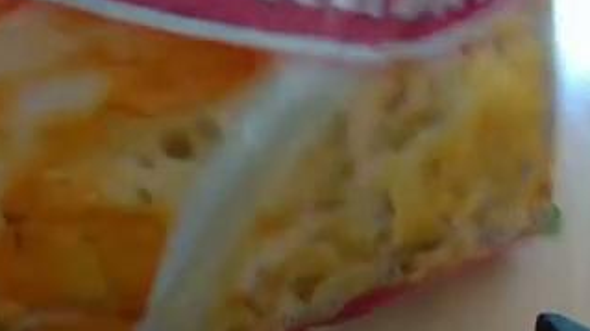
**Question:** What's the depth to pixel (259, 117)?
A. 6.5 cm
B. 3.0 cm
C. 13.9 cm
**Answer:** A. 6.5 cm

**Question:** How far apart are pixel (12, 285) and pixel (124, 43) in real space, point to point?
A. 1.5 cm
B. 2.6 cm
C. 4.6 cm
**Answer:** B. 2.6 cm

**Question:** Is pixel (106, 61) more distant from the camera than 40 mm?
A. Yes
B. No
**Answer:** A. Yes

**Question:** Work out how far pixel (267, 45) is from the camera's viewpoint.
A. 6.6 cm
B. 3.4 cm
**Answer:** A. 6.6 cm

